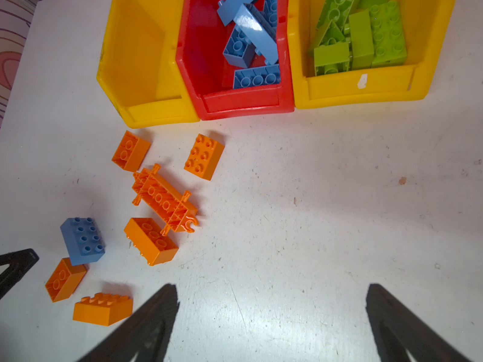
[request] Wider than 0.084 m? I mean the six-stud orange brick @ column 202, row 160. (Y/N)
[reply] N
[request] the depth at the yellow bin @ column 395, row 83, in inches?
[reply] 7.2 in
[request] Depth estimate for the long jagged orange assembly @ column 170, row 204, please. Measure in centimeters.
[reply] 25.7 cm
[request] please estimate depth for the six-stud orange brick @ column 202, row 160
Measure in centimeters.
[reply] 25.4 cm
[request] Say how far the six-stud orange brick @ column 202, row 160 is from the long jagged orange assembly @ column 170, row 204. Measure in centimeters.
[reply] 6.7 cm
